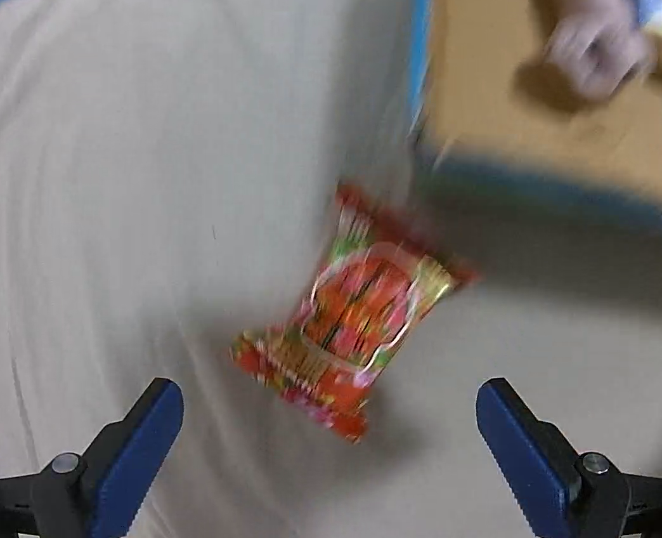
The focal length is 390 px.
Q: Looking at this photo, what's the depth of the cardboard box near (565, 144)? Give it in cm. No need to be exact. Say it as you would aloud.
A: sixteen centimetres
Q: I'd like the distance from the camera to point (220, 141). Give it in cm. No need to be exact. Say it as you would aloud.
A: twenty-two centimetres
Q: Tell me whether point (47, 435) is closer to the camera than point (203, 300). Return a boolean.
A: false
